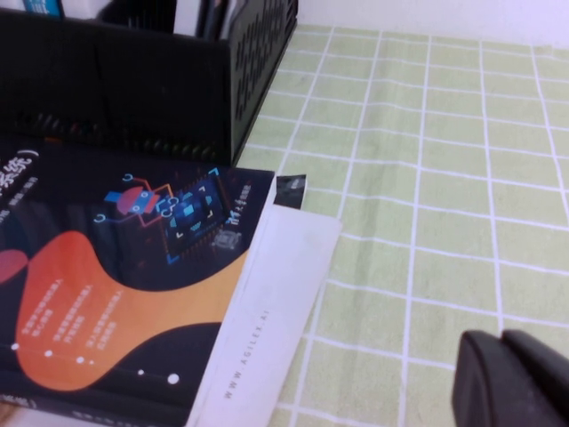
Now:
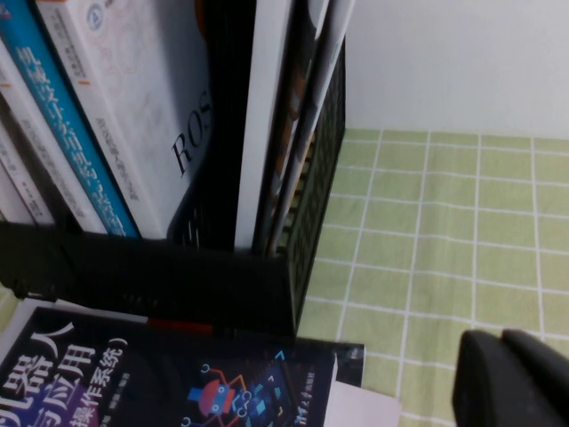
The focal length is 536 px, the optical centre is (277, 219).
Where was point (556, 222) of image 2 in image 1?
[503, 100]
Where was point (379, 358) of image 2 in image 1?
[320, 192]
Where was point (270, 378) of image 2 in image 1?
[201, 188]
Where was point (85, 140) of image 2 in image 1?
out of view
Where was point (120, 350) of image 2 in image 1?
[29, 160]
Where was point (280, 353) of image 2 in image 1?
[214, 170]
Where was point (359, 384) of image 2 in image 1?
[298, 208]
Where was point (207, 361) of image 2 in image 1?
[130, 172]
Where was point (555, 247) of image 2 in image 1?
[502, 118]
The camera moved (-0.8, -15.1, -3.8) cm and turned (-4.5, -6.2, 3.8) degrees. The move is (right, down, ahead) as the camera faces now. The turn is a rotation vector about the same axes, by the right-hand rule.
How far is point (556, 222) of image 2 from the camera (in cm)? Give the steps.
In image 1: (503, 100)
Lens distortion: small
Corrected for the turn = (503, 100) rotated by (4.5, 6.2, -3.8) degrees = (570, 29)
Disparity in y = 29 − 222 = -193 px
Pixels from centre = 29 − 219 = -190 px
Depth = (focal length × move down − pixels from centre × move ahead) ÷ disparity = (536 × (-15.1) − (-190) × (-3.8)) ÷ (-193) = (-8093.6 − 722) ÷ (-193) = -8815.6 ÷ (-193) = 45.7 cm
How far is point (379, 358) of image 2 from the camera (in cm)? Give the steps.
In image 1: (320, 192)
Lens distortion: small
Corrected for the turn = (320, 192) rotated by (4.5, 6.2, -3.8) degrees = (376, 144)
Disparity in y = 144 − 358 = -214 px
Pixels from centre = 144 − 219 = -75 px
Depth = (focal length × move down − pixels from centre × move ahead) ÷ disparity = (536 × (-15.1) − (-75) × (-3.8)) ÷ (-214) = (-8093.6 − 285) ÷ (-214) = -8378.6 ÷ (-214) = 39.2 cm
